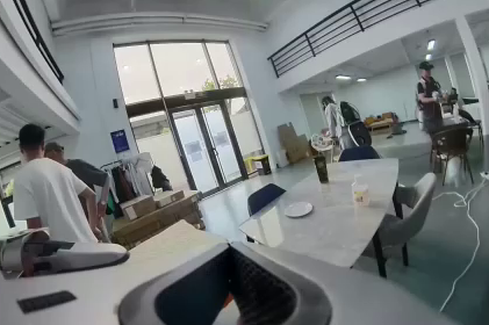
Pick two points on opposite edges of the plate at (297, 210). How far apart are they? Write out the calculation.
Physical size ≈ 15.5 cm
Edges: (284, 212), (313, 207)
Size in pixels = sqrt((313 - 284)^2 + (212 - 207)^2) = 29 px
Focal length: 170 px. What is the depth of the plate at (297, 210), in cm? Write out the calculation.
Distance = focal length * physical size / size in pixels = 170 * 15.5 / 29 = 90.9 cm
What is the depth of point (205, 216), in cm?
325.7
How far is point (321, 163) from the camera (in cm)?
108.7
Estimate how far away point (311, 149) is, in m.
5.323
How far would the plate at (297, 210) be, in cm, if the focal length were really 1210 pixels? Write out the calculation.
Distance = focal length * physical size / size in pixels = 1210 * 15.5 / 29 = 646.7 cm
